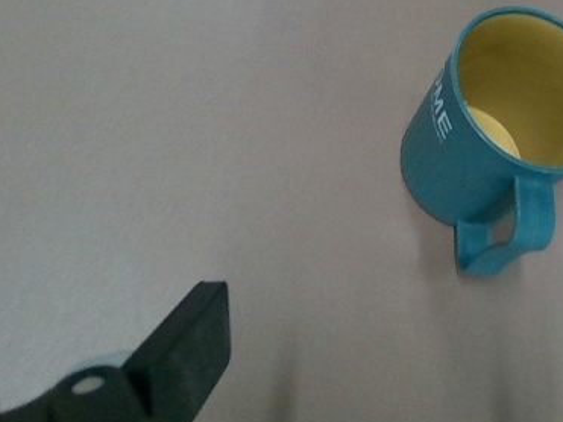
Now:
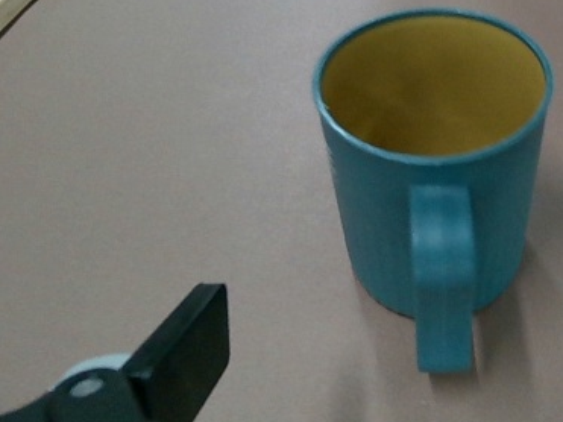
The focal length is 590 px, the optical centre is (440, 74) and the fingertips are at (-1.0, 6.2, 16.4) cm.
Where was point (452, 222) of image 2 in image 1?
[544, 210]
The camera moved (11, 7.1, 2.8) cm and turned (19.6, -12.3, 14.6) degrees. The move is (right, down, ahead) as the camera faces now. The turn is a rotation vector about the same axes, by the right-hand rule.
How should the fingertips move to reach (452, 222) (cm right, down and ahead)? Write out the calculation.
Match in image 1: (544, 210)
Lens distortion: small
Without the rotation = (544, 210) rotated by (-19.6, 12.3, -14.6) degrees = (779, 411)
Disparity in x = 779 − 452 = 327 px
Pixels from centre = 779 − 440 = 339 px
Depth = (focal length × move right − pixels from centre × move ahead) / disparity = (590 × 11 − 339 × 2.8) / 327 = (6490 − 949.2) / 327 = 5540.8 / 327 = 16.9 cm
Right of the camera = (x − centre x) × depth / focal length = (452 − 440) × 16.9 / 590 = 0.3 cm
Down from the camera = (y − centre y) × depth / focal length = (222 − 74) × 16.9 / 590 = 4.2 cm
From the fingertips = (right, down, depth) − fingertips = (0.3, 4.2, 16.9) − (-1.0, 6.2, 16.4) = (1.3, -2.0, 0.5) cm
Between the fingers? no
